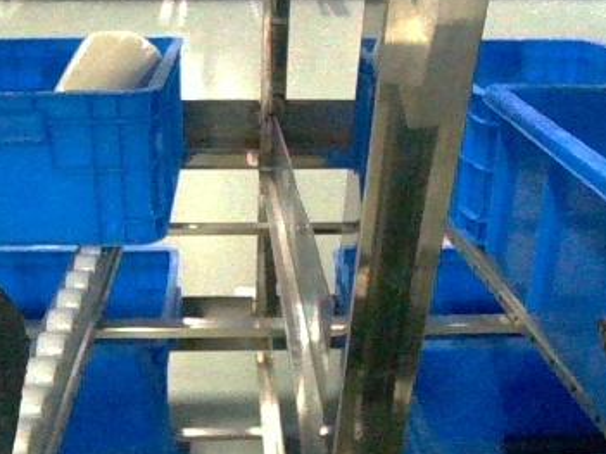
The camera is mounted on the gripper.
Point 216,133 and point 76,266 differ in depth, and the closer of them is point 76,266.
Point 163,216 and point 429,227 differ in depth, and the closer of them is point 429,227.
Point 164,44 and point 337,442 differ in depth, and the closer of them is point 337,442.
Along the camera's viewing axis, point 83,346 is 61.6 cm out.
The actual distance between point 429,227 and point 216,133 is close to 84.8 cm.
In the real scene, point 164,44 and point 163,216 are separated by 37.9 cm, point to point.
